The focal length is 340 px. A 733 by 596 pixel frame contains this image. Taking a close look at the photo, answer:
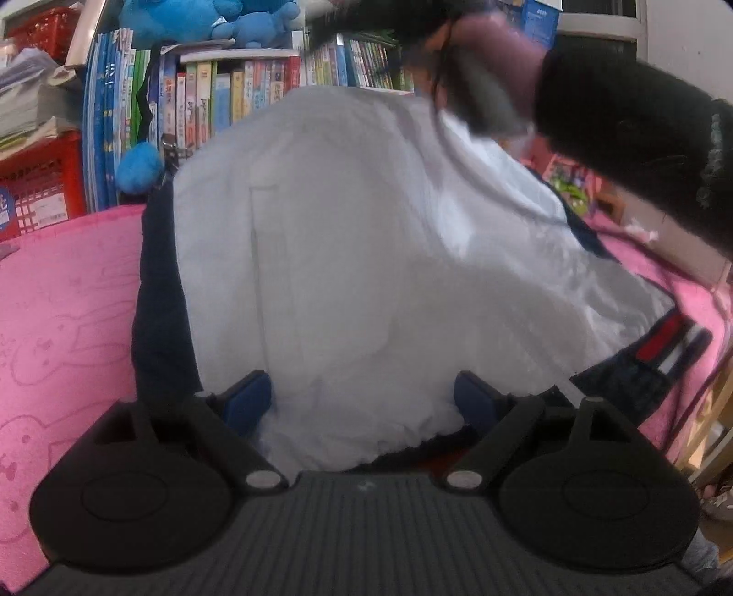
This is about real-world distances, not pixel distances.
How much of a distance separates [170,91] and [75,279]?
34.8 centimetres

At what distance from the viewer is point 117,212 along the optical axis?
381 mm

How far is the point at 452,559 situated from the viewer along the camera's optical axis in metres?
0.041

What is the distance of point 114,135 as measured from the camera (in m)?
0.357

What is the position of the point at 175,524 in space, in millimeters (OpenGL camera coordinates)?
(-35, -42, -45)

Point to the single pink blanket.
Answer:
[64, 312]

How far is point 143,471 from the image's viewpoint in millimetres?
56

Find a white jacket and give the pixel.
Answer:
(367, 257)

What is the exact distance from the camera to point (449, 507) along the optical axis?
0.054m

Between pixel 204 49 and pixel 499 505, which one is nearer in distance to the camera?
pixel 499 505

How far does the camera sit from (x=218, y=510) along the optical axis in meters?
0.051

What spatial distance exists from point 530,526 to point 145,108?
0.581 metres

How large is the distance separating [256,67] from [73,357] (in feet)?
1.674

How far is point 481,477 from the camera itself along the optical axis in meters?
0.062

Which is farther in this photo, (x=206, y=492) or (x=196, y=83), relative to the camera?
(x=196, y=83)

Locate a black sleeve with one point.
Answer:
(642,142)

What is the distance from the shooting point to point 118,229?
0.335 m

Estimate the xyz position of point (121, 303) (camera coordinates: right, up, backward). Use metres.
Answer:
(-0.173, -0.005, -0.197)

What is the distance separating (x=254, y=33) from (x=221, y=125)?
0.171 metres

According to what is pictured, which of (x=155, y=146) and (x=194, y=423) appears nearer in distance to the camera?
(x=194, y=423)
